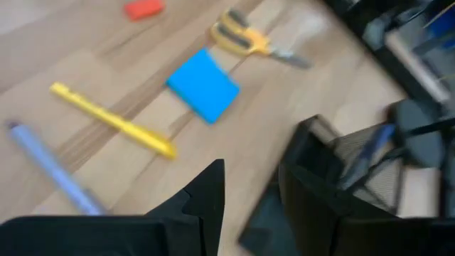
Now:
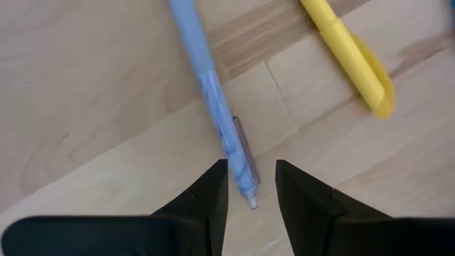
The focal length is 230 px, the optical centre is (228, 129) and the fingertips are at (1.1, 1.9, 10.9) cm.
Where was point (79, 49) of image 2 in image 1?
out of view
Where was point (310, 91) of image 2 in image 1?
[129, 160]
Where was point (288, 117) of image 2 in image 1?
[123, 178]
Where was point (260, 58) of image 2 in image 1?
[91, 154]
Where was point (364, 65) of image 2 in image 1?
[151, 139]
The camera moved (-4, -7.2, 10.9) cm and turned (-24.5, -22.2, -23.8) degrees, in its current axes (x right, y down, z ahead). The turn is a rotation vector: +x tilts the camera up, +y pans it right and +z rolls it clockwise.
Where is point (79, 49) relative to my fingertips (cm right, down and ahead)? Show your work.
Match in image 1: out of view, so can't triangulate
Depth by eye ≈ 11.4 cm
Right of the camera = (x − centre x) × depth / focal length = (79 − 228) × 11.4 / 230 = -7.4 cm
Down from the camera = (y − centre y) × depth / focal length = (49 − 129) × 11.4 / 230 = -4.0 cm
From the fingertips = (right, down, depth) − fingertips = (-7.4, -4.0, 11.4) − (1.1, 1.9, 10.9) = (-8.5, -5.9, 0.5) cm
Between the fingers? no
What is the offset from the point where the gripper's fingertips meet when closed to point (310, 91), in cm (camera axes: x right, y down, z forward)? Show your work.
Match in image 1: (129, 160)
Lens distortion: small
With the camera's turn undone = (129, 160) rotated by (24.5, 22.2, 23.8) degrees = (236, 38)
Parallax in x = 236 − 310 = -74 px
Pixels from centre = 236 − 228 = 8 px
Depth = (focal length × move right − pixels from centre × move ahead) / parallax = (230 × (-4) − 8 × 10.9) / (-74) = (-920 − 87.2) / (-74) = -1007.2 / (-74) = 13.6 cm
Right of the camera = (x − centre x) × depth / focal length = (310 − 228) × 13.6 / 230 = 4.8 cm
Down from the camera = (y − centre y) × depth / focal length = (91 − 129) × 13.6 / 230 = -2.2 cm
From the fingertips = (right, down, depth) − fingertips = (4.8, -2.2, 13.6) − (1.1, 1.9, 10.9) = (3.7, -4.1, 2.7) cm
Between the fingers? no
